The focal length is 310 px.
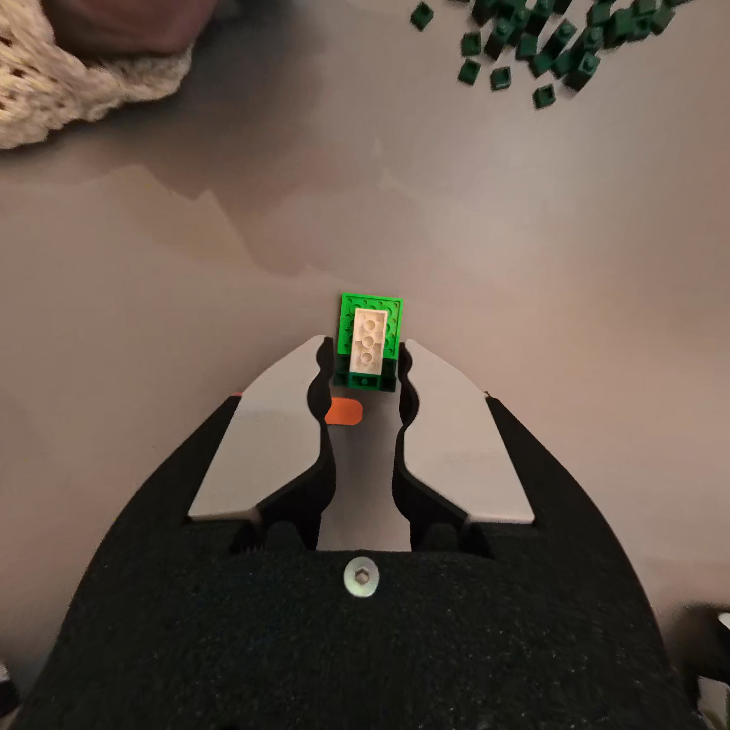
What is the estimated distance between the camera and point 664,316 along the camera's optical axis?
16.3cm

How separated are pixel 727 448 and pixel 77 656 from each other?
0.276m

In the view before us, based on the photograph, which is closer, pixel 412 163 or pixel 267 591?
pixel 267 591

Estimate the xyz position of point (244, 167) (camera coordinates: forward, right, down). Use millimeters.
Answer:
(159, -63, -103)

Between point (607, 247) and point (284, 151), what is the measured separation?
174mm

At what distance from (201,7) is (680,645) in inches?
16.49

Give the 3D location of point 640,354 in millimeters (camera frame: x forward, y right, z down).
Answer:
(167, 150, -6)

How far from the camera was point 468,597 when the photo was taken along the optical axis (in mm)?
47

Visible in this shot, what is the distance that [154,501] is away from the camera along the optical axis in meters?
0.064

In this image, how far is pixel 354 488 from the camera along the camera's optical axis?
183mm

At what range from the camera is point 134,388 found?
0.582ft

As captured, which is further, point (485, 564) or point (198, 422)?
point (198, 422)

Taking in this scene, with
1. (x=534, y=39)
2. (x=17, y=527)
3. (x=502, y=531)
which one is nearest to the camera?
(x=502, y=531)

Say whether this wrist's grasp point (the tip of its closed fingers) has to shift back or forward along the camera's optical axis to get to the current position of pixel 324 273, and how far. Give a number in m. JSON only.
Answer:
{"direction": "forward", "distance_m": 0.022}

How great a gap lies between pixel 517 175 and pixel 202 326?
0.185 metres

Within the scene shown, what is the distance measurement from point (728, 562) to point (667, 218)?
0.665 ft

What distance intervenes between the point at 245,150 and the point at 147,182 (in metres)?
0.055

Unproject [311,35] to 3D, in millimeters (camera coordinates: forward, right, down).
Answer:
(150, -26, -161)

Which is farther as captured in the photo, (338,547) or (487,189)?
(338,547)

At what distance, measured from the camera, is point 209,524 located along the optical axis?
6.0 cm

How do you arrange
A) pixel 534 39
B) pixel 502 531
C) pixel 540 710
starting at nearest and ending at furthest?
pixel 540 710, pixel 502 531, pixel 534 39

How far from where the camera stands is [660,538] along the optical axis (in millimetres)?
181

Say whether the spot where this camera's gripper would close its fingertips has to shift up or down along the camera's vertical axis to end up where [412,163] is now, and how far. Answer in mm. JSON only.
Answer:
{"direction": "up", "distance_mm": 93}

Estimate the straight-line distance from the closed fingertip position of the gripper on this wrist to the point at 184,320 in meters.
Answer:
0.106

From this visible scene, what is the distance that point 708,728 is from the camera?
0.169m

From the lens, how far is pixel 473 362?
0.170 metres

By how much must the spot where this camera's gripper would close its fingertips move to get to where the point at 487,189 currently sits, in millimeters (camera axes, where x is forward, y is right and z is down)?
(14, 63, -80)
